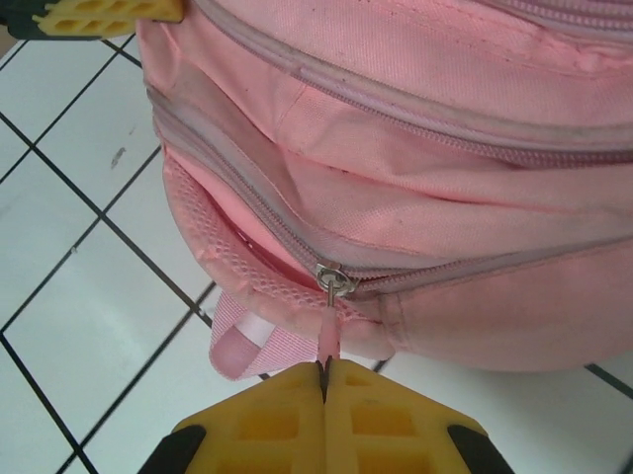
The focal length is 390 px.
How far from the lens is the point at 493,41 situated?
12.7 centimetres

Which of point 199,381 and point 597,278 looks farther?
point 199,381

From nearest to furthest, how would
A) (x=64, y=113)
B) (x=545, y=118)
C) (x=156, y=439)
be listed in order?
(x=545, y=118), (x=156, y=439), (x=64, y=113)

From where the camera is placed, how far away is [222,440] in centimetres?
6.2

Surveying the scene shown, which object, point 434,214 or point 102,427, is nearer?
point 434,214

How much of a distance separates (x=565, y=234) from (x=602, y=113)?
0.04 meters

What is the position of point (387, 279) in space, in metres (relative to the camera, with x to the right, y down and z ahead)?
(0.026, 0.014, 0.141)

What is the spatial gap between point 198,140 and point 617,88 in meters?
0.15

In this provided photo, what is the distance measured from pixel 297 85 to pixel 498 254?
3.77 inches

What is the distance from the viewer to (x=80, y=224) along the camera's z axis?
0.862 feet

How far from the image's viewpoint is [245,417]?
0.07 metres

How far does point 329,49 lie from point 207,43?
0.07m

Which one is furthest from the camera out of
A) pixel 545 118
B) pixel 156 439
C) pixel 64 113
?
pixel 64 113

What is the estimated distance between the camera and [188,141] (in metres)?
0.17

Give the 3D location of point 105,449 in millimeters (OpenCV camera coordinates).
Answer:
(-115, 114, 211)

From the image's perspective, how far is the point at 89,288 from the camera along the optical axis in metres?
0.24

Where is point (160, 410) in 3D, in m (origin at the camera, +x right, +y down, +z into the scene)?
(-0.084, 0.092, 0.210)

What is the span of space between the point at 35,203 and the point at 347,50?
0.26 meters

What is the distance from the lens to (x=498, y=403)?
0.17 meters

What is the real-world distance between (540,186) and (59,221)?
0.29m

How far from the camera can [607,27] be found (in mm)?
121

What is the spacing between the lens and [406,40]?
127 mm

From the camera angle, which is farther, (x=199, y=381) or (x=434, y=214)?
(x=199, y=381)
